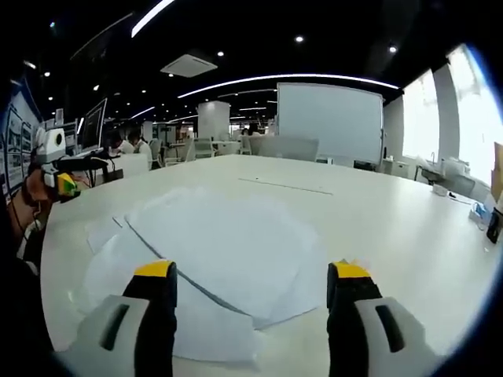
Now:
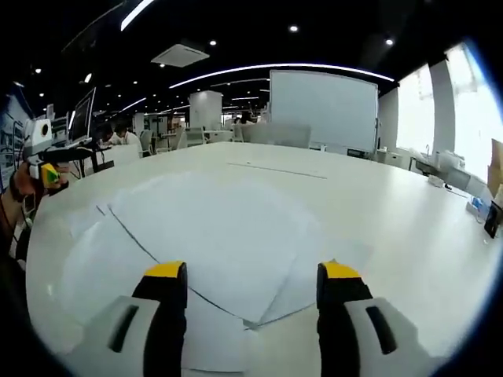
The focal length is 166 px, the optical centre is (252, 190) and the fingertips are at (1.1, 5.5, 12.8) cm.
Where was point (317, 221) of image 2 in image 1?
[321, 236]
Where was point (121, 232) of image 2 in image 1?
[139, 243]
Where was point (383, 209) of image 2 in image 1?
[385, 222]
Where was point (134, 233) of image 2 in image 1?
[152, 245]
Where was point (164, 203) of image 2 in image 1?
[179, 218]
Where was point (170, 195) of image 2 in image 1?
[184, 210]
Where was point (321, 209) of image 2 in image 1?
[324, 224]
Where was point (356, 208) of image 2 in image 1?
[359, 223]
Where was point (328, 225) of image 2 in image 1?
[331, 240]
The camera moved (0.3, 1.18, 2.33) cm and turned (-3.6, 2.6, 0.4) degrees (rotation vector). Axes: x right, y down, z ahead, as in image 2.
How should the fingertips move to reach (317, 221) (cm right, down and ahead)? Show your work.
Same point in image 1: (321, 236)
Lens distortion: small
With the camera's turn undone = (321, 236) rotated by (3.6, -2.6, -0.4) degrees = (312, 224)
Shift in x = 312 - 317 = -5 px, too small to triangulate
Estimated depth ~ 20.2 cm
Right of the camera ~ 8.6 cm
Down from the camera ~ 4.1 cm
Offset = (right, down, depth) - fingertips = (8.6, 4.1, 20.2) - (1.1, 5.5, 12.8) = (7.5, -1.4, 7.4) cm
Between the fingers? no
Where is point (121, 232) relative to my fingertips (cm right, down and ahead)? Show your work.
Same point in image 1: (139, 243)
Lens distortion: too large to triangulate
Estimated depth ~ 15.8 cm
Right of the camera ~ -16.7 cm
Down from the camera ~ 5.3 cm
Offset = (right, down, depth) - fingertips = (-16.7, 5.3, 15.8) - (1.1, 5.5, 12.8) = (-17.8, -0.2, 3.0) cm
Between the fingers? no
